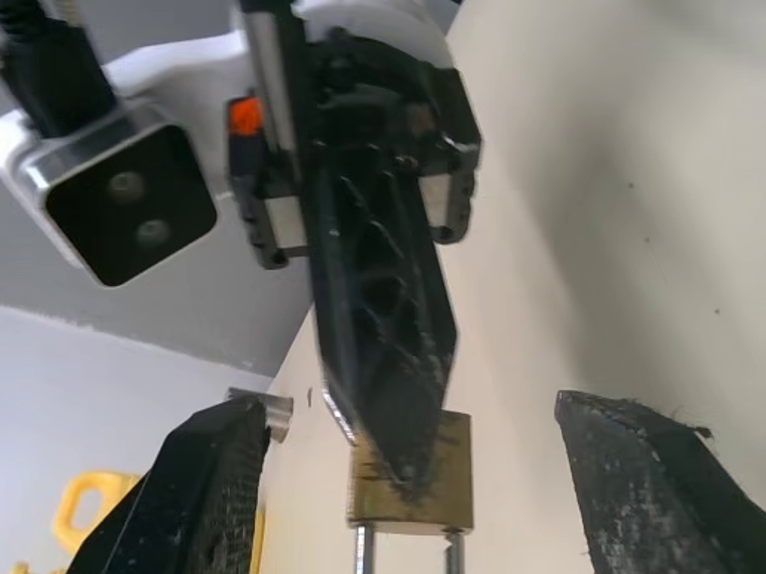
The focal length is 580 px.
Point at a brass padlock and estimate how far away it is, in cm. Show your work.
Position in the image: (385, 507)
Edge pixels: (358, 541), (462, 538)
Apparent size = √((462 - 358)² + (541 - 538)²) = 104 px
True size ≈ 2.3 cm
Distance = focal length × true size / apparent size = 580 × 2.3 / 104 = 12.8 cm
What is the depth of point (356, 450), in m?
0.12
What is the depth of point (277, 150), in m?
0.14
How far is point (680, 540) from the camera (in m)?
0.07
